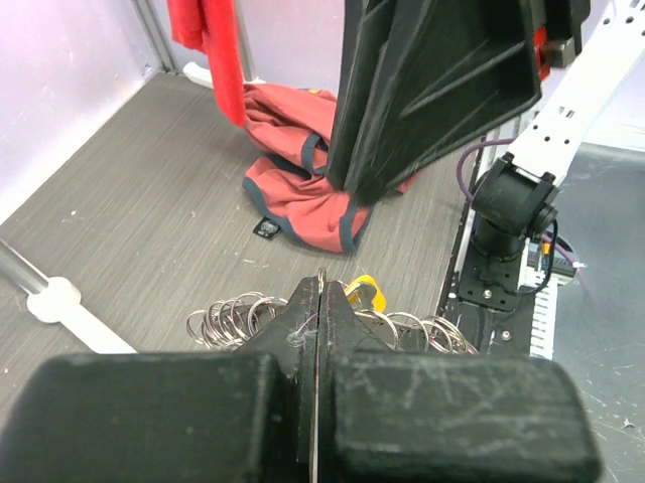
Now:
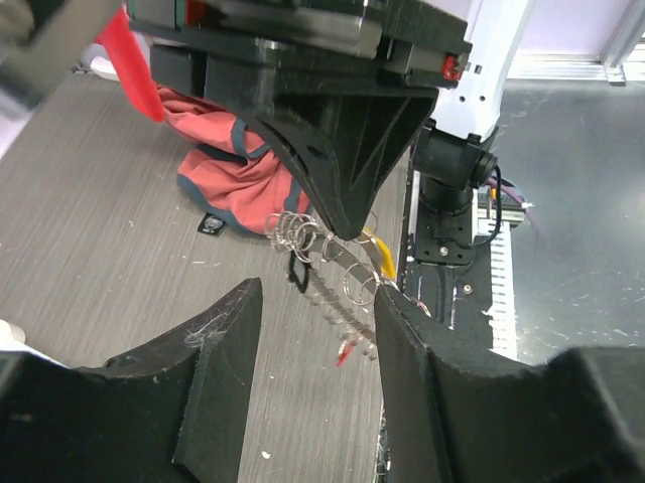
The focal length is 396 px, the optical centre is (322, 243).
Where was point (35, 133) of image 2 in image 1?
[124, 120]
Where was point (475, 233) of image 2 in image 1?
[521, 283]
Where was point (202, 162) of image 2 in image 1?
[268, 170]
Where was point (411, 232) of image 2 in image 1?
[457, 270]
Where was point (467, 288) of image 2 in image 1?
[505, 334]
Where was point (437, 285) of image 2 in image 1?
[476, 326]
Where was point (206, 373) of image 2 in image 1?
on the gripper
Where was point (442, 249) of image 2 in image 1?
[487, 291]
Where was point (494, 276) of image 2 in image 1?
[535, 328]
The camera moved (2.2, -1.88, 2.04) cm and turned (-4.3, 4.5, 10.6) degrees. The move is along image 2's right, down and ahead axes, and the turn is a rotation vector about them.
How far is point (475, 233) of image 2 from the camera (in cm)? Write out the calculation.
In image 1: (521, 283)
Lens distortion: small
Without the rotation = (521, 283) rotated by (4.3, -4.5, -10.6) degrees = (484, 219)
Shift in y = 219 − 233 = -14 px
Pixels from centre = 219 − 243 = -24 px
Depth = (focal length × move down − pixels from centre × move ahead) / shift = (396 × (-1.88) − (-24) × 2.04) / (-14) = (-744.48 − (-48.96)) / (-14) = -695.52 / (-14) = 49.7 cm
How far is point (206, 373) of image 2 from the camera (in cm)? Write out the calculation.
In image 1: it moves with the camera, so can't triangulate
Estimated depth ≈ 8.0 cm
